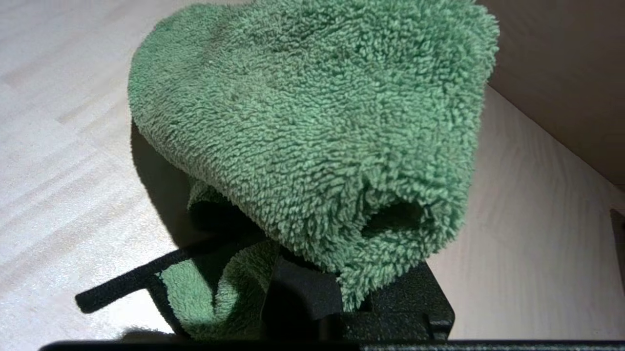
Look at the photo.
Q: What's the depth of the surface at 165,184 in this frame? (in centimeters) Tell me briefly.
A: The z-distance from the camera to the surface at 165,184 is 15.9 cm.
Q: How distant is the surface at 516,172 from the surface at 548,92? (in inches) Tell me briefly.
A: The distance of the surface at 548,92 from the surface at 516,172 is about 4.0 in.
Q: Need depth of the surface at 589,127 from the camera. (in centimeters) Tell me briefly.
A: The distance between the lens and the surface at 589,127 is 32.8 cm.
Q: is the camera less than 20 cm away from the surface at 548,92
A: No
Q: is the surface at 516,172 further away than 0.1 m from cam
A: Yes
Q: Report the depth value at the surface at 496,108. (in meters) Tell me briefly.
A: The distance from the camera to the surface at 496,108 is 0.334 m.
